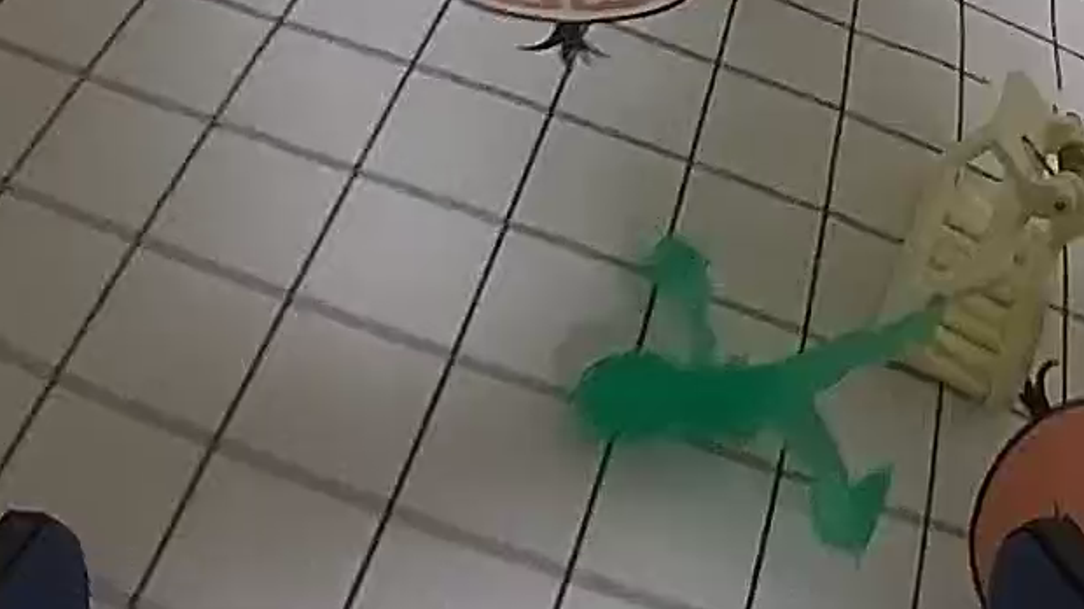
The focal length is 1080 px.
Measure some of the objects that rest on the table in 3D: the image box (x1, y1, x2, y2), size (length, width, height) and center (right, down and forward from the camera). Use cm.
green rubber toy: [570, 233, 941, 553], [5.5, 4.0, 1.7], [3.7, 1.3, 17.5] cm

